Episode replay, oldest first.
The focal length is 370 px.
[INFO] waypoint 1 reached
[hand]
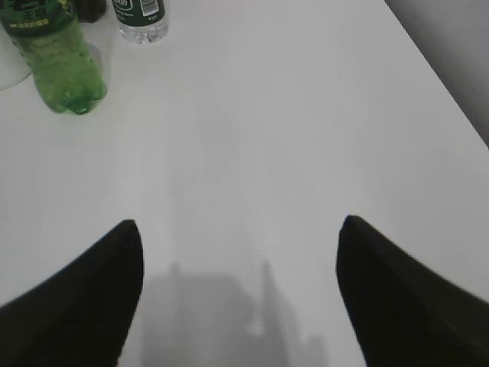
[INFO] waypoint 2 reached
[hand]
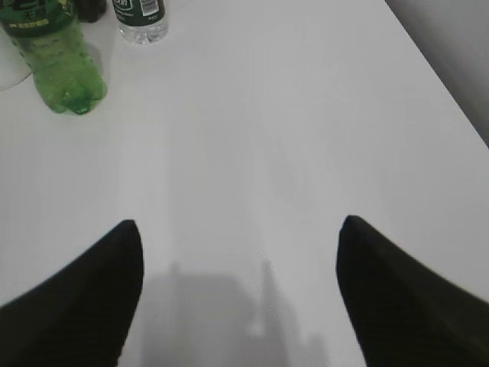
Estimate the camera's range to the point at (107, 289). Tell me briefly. Depth: 94 millimeters.
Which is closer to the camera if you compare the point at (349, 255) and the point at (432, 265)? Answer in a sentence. The point at (349, 255) sits closer.
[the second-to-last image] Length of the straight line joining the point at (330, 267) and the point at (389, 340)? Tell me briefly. approx 204 millimeters
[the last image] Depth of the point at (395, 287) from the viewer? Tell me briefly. Estimated at 81 millimeters.
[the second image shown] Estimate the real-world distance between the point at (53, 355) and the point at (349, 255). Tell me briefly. Approximately 77 millimeters.
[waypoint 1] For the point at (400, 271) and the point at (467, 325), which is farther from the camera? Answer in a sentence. The point at (400, 271) is further away.
